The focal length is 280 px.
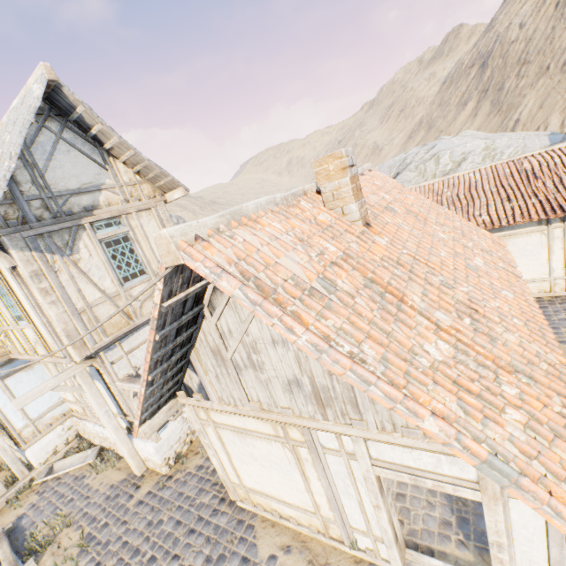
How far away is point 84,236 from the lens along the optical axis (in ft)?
22.6

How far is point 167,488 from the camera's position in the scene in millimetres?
7383

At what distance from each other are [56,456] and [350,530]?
1051 centimetres

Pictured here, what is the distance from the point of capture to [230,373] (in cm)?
435

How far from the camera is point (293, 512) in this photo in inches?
214

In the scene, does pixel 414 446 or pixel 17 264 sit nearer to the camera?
pixel 414 446

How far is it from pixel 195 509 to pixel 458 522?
5.46 m

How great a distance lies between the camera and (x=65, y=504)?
26.2 ft

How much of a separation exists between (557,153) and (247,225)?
1285 centimetres

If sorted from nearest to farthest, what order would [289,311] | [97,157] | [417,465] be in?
[289,311] → [417,465] → [97,157]

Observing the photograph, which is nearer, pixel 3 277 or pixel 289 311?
pixel 289 311

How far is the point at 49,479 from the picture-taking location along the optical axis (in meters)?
9.14

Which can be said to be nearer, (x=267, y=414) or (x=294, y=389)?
(x=294, y=389)

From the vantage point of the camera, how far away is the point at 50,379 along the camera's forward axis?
669 centimetres

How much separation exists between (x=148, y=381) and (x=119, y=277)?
4576 mm

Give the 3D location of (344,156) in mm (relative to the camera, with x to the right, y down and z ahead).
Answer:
(904, -1854, 4164)

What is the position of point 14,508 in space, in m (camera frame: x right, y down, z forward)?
(-7.94, 6.65, 8.37)

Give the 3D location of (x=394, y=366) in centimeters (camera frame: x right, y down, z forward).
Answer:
(94, 70, 238)

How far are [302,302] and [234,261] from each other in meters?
0.72

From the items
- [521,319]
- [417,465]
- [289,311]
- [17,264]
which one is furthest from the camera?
[17,264]

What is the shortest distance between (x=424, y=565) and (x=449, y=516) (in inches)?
38.6

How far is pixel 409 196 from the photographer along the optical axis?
749 cm

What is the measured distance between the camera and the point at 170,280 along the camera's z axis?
2.84m
